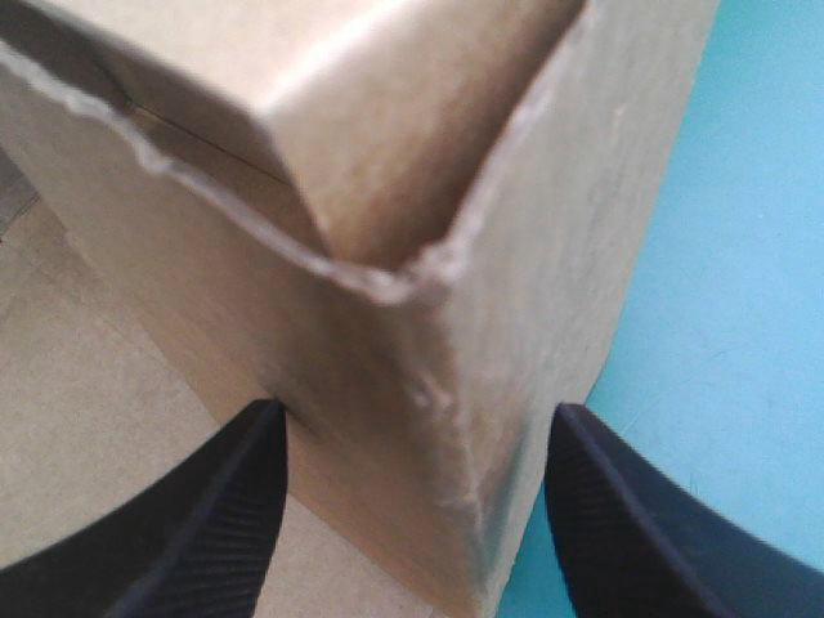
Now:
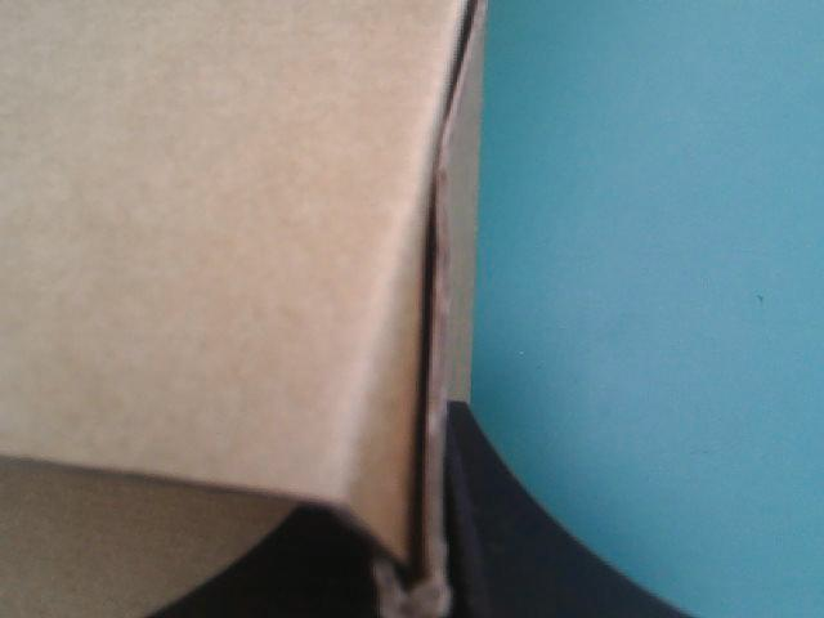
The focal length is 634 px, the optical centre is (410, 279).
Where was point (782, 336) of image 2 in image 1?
out of view
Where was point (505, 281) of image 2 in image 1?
[745, 133]
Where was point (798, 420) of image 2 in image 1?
out of view
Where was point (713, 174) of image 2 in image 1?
out of view
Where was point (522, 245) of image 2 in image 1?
[774, 99]
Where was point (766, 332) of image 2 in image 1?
out of view
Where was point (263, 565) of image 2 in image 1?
on the gripper
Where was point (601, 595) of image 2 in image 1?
on the gripper
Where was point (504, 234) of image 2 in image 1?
[753, 85]
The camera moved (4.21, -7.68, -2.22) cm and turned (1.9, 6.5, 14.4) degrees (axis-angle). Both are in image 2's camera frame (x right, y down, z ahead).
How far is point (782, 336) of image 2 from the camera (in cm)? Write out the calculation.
In image 1: out of view, so can't triangulate
Depth by eye ≈ 25.4 cm
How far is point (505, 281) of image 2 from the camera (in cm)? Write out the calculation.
In image 1: (745, 133)
Lens distortion: small
Corrected for the turn = (745, 133) rotated by (-1.9, -6.5, -14.4) degrees = (615, 96)
Disparity in y = 96 - 281 = -185 px
Pixels from centre = 96 - 279 = -183 px
Depth = (focal length · move down - pixels from centre · move ahead) / disparity = (634 · (-7.68) - (-183) · (-2.22)) / (-185) = (-4869.12 - 406.26) / (-185) = -5275.38 / (-185) = 28.5 cm
